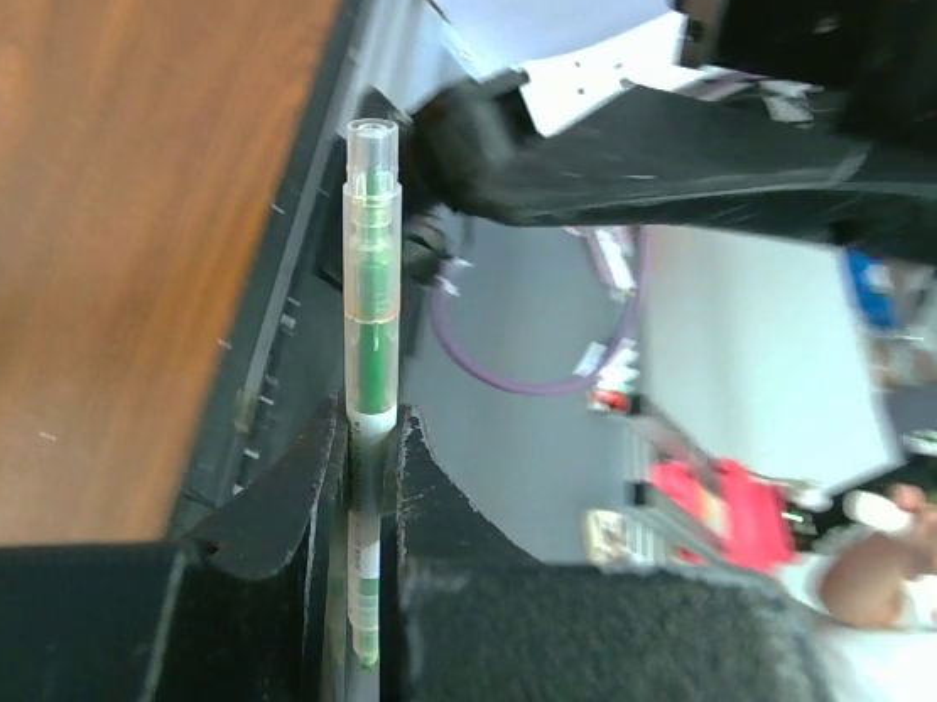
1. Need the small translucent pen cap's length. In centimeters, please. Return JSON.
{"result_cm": 1.2}
